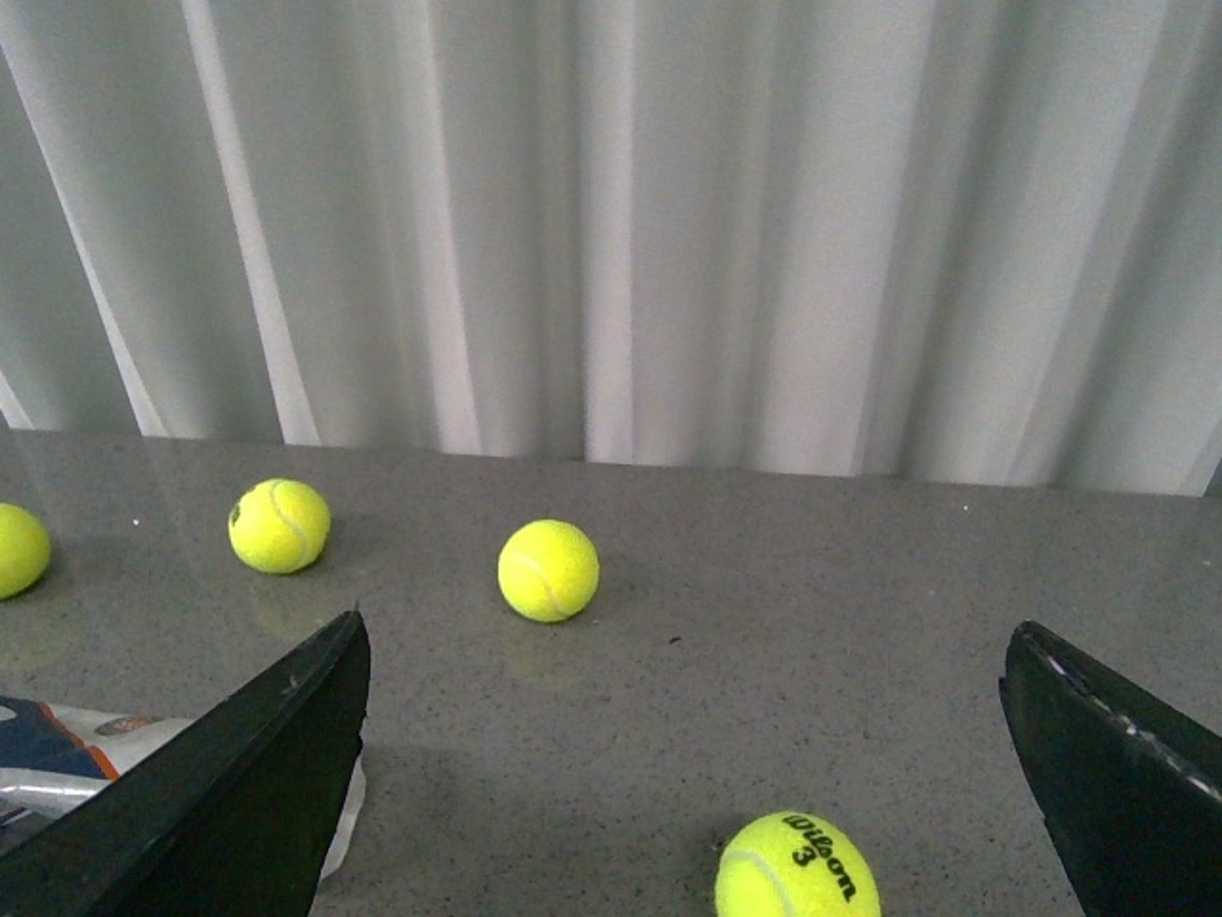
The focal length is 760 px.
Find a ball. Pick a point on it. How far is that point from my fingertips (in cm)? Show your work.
Where the fingertips would meet: pixel (671, 638), depth ≈ 10.0 cm
Ball: pixel (548, 558), depth ≈ 49.6 cm
Forward = object depth - fingertip depth = 49.6 - 10.0 = 39.6 cm
Right of the fingertips ≈ -4.9 cm
Down from the fingertips ≈ 3.7 cm
Distance = √(forward² + right² + down²) = √(39.6² + (-4.9)² + 3.7²) = 40.1 cm
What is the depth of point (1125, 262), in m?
0.607
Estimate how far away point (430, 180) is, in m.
0.594
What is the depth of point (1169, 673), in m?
0.486
